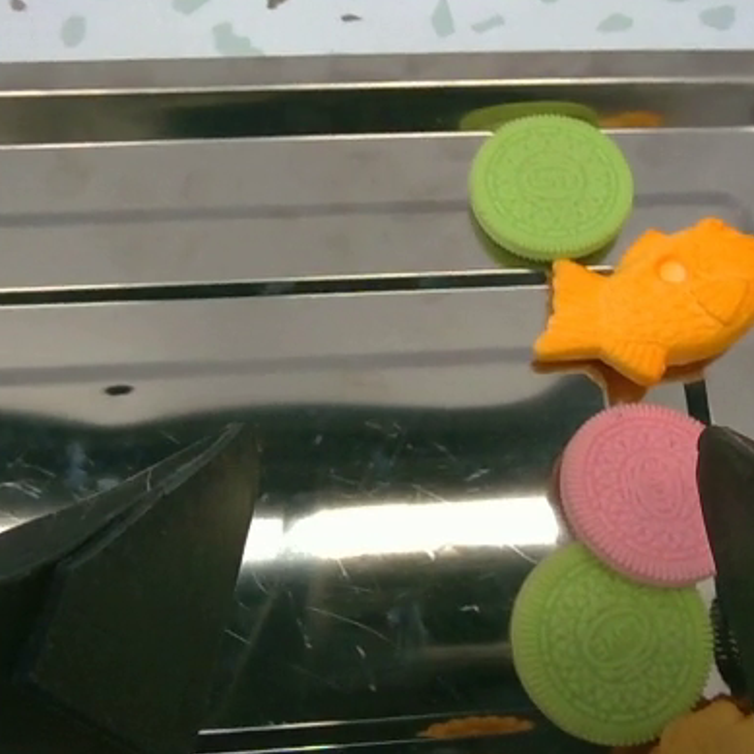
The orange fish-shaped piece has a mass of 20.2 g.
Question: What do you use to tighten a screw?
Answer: A screwdriver

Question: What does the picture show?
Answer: It shows a gripper over a metal tray holding colourful cookie-shaped discs and an orange fish-shaped piece.

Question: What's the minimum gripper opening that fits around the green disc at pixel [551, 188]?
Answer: Approximately 0.043 meters.

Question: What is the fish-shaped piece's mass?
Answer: The orange fish-shaped piece has a mass of 20.2 g.

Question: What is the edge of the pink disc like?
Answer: Its edge has fine ridges all the way round.

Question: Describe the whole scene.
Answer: A shiny metal tray rests on a pale speckled surface, with two green cookie-shaped discs, a pink one and an orange fish-shaped piece on its right side. Another orange object is partly visible in the bottom right corner. Dark gripper fingers reach in from the left and right edges.

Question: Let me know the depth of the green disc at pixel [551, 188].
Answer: Approximately 0.203 meters.

